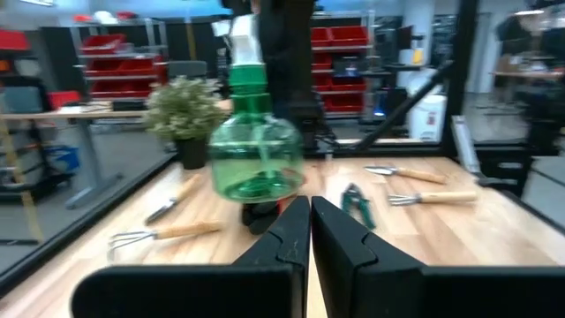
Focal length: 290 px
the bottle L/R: left
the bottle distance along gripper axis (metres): 0.129
